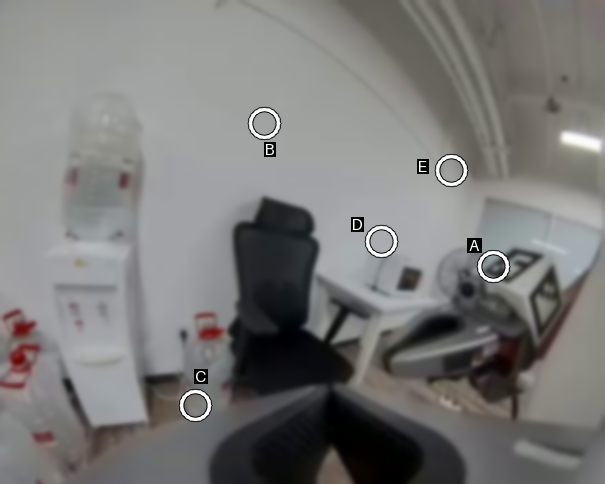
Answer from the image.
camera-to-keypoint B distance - 109 centimetres
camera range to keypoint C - 81 centimetres
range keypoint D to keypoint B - 130 centimetres
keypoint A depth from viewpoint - 17 centimetres
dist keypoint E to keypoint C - 351 centimetres
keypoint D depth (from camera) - 180 centimetres
